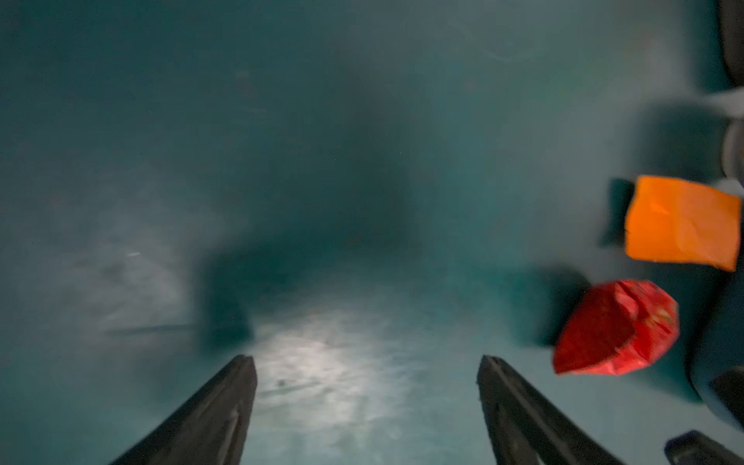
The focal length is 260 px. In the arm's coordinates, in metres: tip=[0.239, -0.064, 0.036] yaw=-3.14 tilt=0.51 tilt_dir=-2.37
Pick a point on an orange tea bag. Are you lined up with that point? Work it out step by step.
Orange tea bag: at (670, 212)
Where the gripper would land: (345, 332)
Error right in the image ≈ 0.236 m
Error up in the image ≈ 0.049 m
Image right, in the arm's axes = (cos(yaw), sin(yaw)) = (cos(-3.14), sin(-3.14)) = (-1.000, -0.002)
Image up, in the arm's axes = (-sin(yaw), cos(yaw)) = (0.002, -1.000)
Move = error right × image right + error up × image up = 0.236 × (-1.000, -0.002) + 0.049 × (0.002, -1.000) = (-0.236, -0.049) m
Goal = tip + move = (0.239, -0.064) + (-0.236, -0.049) = (0.003, -0.113) m
Length of the move = √((-0.236)² + (-0.049)²) = 0.241 m
Lined up (within 0.02 m)? 0.241 ≥ 0.02, so no
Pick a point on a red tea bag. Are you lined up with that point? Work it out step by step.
Red tea bag: at (621, 330)
Where the gripper would land: (345, 332)
Error right in the image ≈ 0.153 m
Error up in the image ≈ -0.011 m
Image right, in the arm's axes = (cos(yaw), sin(yaw)) = (cos(-3.14), sin(-3.14)) = (-1.000, -0.002)
Image up, in the arm's axes = (-sin(yaw), cos(yaw)) = (0.002, -1.000)
Move = error right × image right + error up × image up = 0.153 × (-1.000, -0.002) + (-0.011) × (0.002, -1.000) = (-0.153, 0.011) m
Goal = tip + move = (0.239, -0.064) + (-0.153, 0.011) = (0.086, -0.053) m
Length of the move = √((-0.153)² + 0.011²) = 0.153 m
Lined up (within 0.02 m)? 0.153 ≥ 0.02, so no
